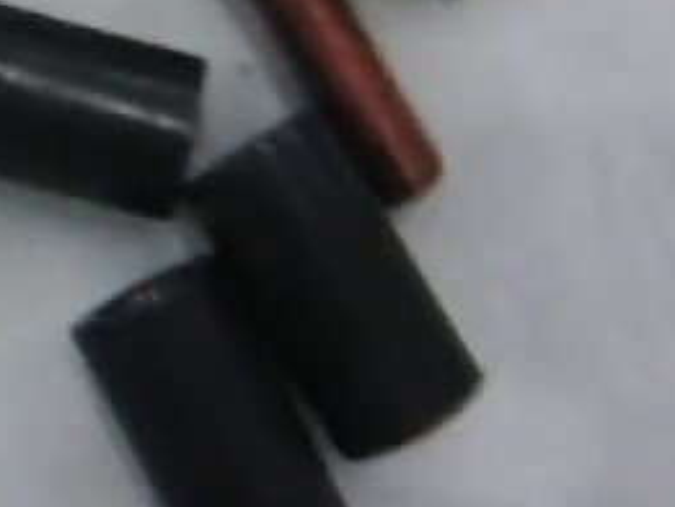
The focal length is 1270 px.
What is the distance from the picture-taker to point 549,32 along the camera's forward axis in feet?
0.505

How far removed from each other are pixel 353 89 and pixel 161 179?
0.081ft

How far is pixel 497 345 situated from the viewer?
0.507 feet

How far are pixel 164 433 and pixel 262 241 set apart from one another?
0.023 m

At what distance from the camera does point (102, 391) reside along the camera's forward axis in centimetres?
14.5

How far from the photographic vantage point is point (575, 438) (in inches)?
6.18

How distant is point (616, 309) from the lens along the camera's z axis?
157mm

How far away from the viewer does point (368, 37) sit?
5.77 inches

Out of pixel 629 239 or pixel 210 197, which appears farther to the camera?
pixel 629 239

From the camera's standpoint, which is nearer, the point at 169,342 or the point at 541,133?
the point at 169,342

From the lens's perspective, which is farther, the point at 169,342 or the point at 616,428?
the point at 616,428

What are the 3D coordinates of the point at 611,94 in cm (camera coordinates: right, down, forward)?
(3.1, -1.8, 15.6)

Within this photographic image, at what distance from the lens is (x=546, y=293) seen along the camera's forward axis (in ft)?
0.510

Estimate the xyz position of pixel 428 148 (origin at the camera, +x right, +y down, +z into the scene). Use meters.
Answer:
(0.010, -0.012, 0.146)

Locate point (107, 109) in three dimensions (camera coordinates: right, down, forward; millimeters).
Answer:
(-24, -15, 130)

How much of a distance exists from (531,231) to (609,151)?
1.3 cm

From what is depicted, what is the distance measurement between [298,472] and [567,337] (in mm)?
38

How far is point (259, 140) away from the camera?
135 millimetres

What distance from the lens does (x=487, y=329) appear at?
0.506ft
